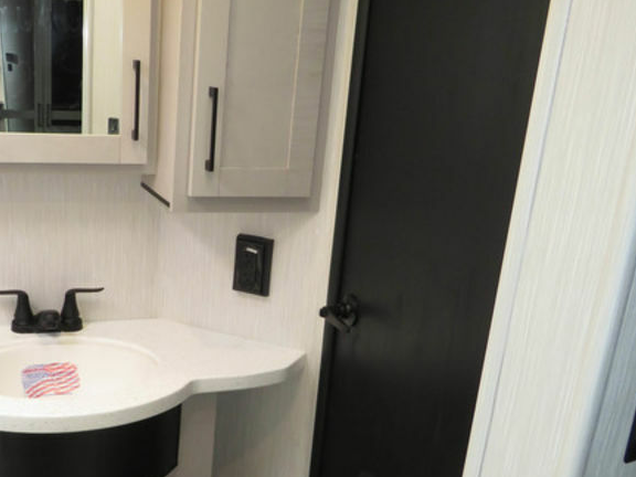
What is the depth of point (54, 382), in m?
1.698
